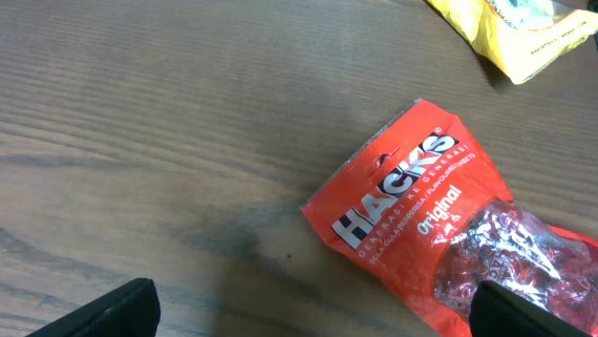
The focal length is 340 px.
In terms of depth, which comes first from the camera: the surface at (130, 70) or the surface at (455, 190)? the surface at (455, 190)
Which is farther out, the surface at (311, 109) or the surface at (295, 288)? the surface at (311, 109)
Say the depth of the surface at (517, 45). roughly 23.3 cm
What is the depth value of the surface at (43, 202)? roughly 20.7 cm
